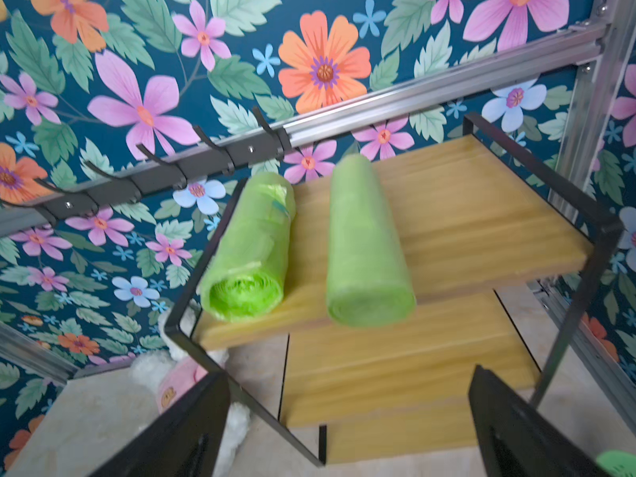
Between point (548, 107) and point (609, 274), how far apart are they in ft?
0.89

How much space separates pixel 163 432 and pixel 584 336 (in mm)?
651

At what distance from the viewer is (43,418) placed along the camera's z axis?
2.243ft

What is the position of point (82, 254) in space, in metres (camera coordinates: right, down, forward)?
(-0.443, 0.028, 0.552)

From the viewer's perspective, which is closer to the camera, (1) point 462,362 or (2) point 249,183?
(2) point 249,183

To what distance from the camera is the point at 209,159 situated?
1.257ft

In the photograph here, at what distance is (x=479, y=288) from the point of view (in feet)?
0.56

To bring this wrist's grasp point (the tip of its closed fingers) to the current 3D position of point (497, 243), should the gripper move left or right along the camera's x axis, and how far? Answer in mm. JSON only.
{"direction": "right", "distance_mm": 115}

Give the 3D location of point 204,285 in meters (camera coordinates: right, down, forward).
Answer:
(-0.075, 0.029, 0.189)

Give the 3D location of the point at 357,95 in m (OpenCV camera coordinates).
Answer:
(0.056, -0.184, 0.359)

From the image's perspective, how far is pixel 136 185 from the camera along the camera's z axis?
0.41 metres

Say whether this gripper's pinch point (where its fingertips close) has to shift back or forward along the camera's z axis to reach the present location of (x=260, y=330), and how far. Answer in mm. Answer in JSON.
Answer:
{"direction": "forward", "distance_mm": 105}

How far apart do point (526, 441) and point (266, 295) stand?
166 mm

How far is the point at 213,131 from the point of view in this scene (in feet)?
1.30

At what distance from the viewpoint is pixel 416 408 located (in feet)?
0.93

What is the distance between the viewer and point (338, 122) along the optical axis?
1.187ft

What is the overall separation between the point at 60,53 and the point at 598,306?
2.817 ft

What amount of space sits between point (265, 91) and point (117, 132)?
0.22 metres

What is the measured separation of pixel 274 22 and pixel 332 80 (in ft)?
0.29

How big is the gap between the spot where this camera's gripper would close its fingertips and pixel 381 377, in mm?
249

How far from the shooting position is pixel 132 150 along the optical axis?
0.42 m

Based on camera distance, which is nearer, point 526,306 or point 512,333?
point 512,333

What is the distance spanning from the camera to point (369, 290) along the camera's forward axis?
0.14 m

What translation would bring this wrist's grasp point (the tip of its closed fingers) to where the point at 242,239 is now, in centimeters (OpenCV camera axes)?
(-6.8, -4.8, 10.6)

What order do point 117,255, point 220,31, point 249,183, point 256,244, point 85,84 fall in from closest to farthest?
point 256,244, point 249,183, point 220,31, point 85,84, point 117,255

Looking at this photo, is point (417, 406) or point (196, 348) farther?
point (417, 406)

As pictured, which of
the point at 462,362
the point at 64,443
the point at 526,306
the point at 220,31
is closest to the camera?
the point at 462,362
